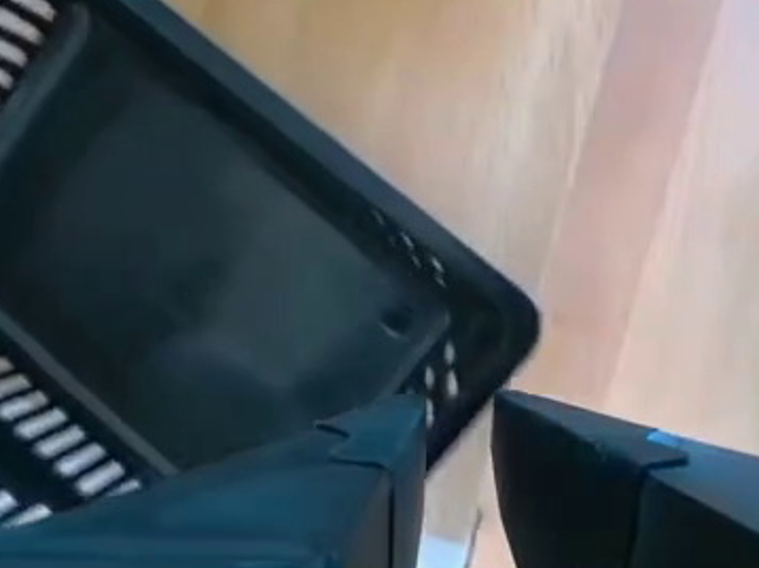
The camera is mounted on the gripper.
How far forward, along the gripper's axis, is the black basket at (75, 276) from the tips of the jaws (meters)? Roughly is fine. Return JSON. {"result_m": 0.09}
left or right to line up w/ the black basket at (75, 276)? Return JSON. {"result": "left"}
